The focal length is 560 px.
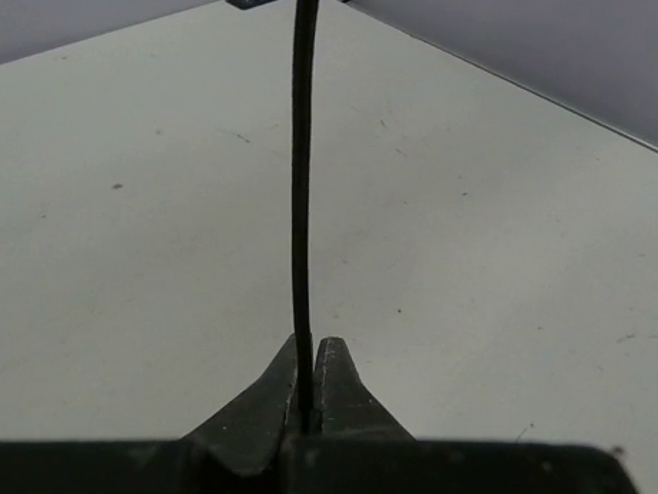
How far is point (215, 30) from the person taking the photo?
0.613 m

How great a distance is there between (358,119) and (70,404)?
0.339 m

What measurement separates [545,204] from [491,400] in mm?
199

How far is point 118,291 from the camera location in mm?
352

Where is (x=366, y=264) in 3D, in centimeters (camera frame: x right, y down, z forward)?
(2.6, 1.2, 38.7)

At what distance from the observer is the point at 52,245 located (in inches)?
14.80

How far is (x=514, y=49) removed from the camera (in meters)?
0.641

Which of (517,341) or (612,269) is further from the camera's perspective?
(612,269)

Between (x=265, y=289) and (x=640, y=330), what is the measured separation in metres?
0.249

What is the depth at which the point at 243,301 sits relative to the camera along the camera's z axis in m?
0.355

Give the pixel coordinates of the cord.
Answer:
[305, 166]

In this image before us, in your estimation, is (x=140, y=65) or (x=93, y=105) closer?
(x=93, y=105)

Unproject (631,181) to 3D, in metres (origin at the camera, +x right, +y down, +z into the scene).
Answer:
(0.262, -0.057, 0.484)

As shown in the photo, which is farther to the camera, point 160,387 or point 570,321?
point 570,321

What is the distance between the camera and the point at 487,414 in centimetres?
31.1

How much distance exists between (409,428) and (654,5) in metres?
0.475

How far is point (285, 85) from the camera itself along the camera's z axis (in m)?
0.548

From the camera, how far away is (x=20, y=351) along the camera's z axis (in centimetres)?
31.6
